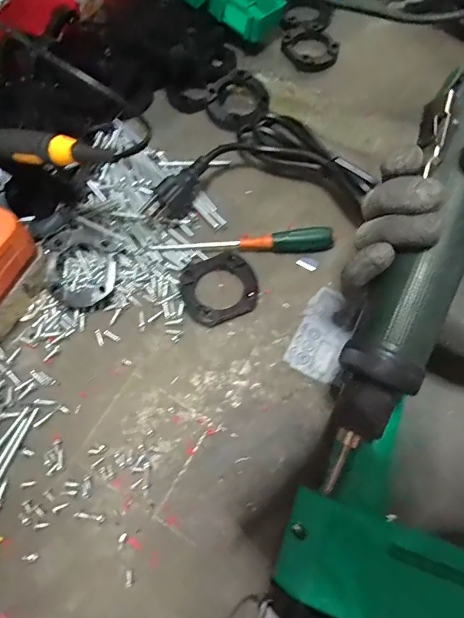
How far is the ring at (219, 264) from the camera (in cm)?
30.9
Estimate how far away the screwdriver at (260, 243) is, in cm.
32.0
